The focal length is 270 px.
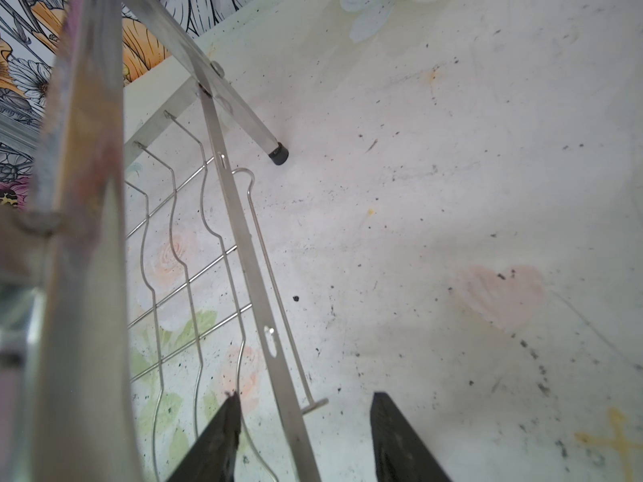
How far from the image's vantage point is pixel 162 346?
9.39 inches

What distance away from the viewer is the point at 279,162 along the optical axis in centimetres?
24.1

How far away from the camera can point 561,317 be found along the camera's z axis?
0.130 metres

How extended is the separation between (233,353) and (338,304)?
9.3 centimetres

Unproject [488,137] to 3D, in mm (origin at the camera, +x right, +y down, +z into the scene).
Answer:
(99, -57, 171)

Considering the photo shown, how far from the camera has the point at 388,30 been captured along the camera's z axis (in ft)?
0.773

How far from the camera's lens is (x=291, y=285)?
0.649 feet

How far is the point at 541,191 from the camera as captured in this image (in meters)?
0.150

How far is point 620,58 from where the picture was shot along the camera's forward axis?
15.6cm

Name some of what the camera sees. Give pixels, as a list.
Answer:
- flat side rail (257, 292)

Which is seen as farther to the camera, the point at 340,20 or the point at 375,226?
the point at 340,20

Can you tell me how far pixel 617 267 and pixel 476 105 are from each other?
0.110 m

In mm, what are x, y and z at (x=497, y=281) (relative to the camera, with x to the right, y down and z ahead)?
(91, 20, 145)

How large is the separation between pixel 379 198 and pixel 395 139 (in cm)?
4.2

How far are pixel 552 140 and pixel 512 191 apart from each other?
0.105 ft

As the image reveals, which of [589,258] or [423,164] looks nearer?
[589,258]

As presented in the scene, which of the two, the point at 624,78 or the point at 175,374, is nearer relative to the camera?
the point at 624,78

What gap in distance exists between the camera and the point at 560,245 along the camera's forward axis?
13.9 cm
